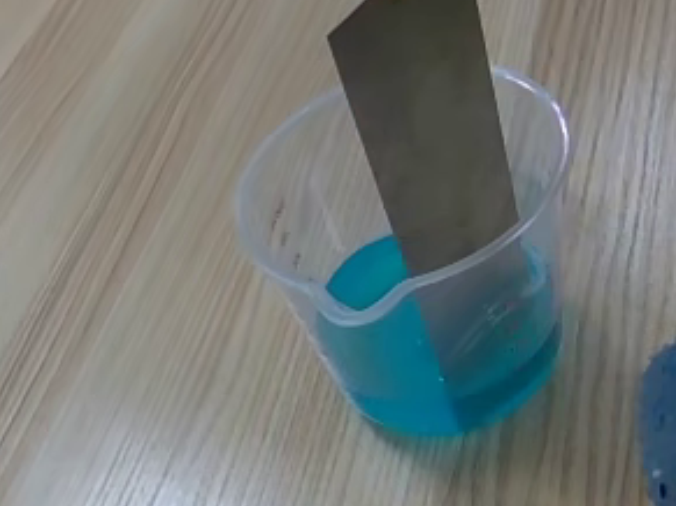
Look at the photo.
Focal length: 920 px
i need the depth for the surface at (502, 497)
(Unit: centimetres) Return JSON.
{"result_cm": 27.6}

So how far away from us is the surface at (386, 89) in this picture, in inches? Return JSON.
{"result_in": 8.1}

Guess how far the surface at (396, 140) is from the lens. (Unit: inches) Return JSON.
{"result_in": 8.5}

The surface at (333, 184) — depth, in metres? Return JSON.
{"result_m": 0.305}

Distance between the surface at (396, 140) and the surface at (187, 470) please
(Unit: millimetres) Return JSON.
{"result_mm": 155}

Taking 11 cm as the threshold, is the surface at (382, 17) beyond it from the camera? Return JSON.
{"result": true}

